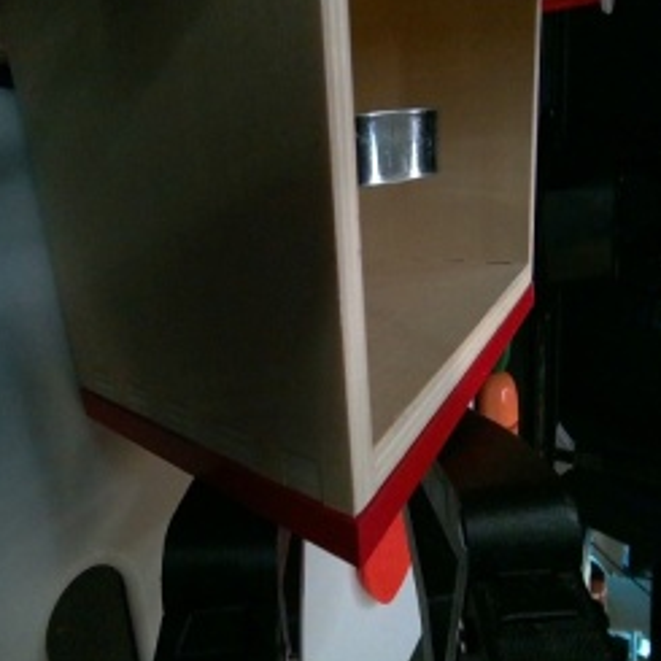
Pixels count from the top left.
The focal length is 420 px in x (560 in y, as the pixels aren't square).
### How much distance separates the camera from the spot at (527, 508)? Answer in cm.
7.2 centimeters

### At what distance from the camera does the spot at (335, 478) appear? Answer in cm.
6.1 centimeters

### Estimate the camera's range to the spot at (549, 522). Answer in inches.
2.8 inches

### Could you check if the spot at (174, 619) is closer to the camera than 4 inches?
yes

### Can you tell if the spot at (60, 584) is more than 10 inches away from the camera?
no

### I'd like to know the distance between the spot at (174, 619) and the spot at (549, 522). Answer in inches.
2.5 inches

